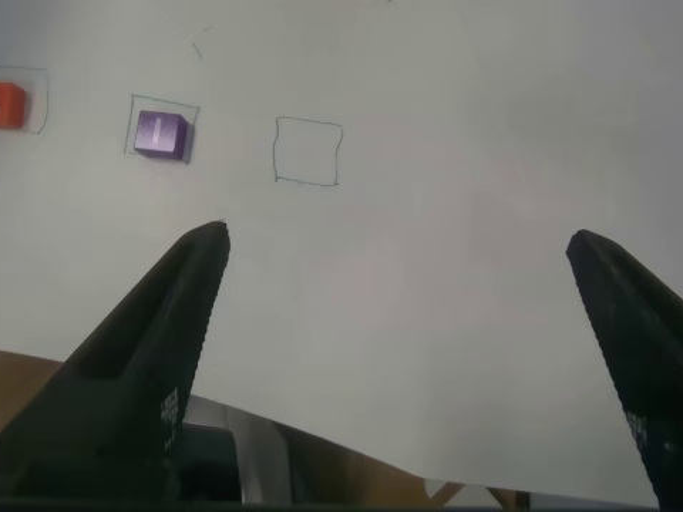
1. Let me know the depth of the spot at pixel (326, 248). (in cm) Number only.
34.0
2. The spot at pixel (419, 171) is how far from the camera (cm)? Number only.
34.3
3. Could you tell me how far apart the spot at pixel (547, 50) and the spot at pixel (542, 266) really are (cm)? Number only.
16.8
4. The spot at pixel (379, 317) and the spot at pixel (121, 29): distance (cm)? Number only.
29.4
